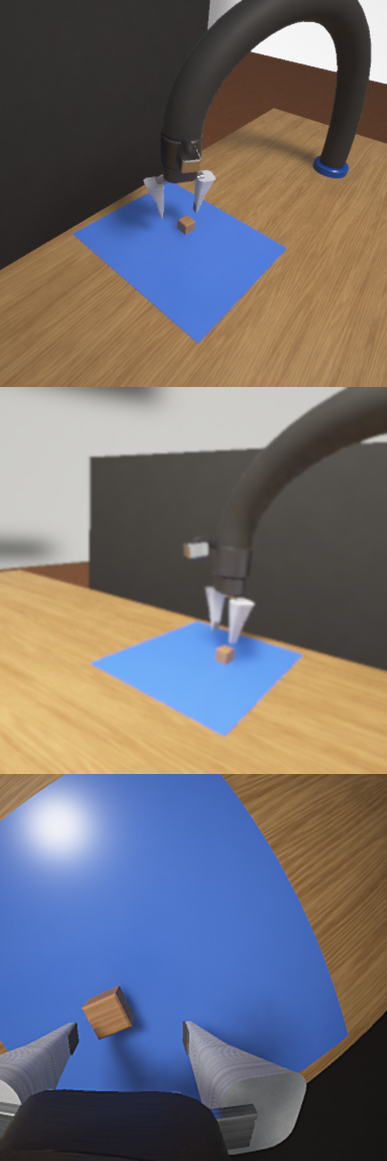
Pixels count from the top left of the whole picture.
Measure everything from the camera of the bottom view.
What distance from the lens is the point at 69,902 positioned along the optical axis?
170 millimetres

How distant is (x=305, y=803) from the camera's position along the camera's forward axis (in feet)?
0.612

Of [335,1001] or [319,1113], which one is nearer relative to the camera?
[335,1001]

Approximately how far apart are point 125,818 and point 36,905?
0.295 ft

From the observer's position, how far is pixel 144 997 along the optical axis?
0.190m

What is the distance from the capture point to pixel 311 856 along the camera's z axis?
0.194 meters

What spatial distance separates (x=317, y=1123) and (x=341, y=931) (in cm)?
49.1

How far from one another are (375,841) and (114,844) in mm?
238

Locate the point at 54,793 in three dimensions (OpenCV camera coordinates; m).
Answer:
(-0.098, -0.132, 0.153)

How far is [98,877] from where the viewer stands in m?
0.171

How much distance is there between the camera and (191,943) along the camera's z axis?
189mm

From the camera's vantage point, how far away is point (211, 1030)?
0.665 feet

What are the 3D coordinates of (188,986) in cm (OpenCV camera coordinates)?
(-0.3, 1.3, 19.4)

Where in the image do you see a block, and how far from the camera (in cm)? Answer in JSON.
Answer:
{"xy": [109, 1013], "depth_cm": 16.3}

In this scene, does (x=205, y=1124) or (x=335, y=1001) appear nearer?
(x=205, y=1124)

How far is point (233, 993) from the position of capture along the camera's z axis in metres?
0.201

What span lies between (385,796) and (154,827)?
0.251 m
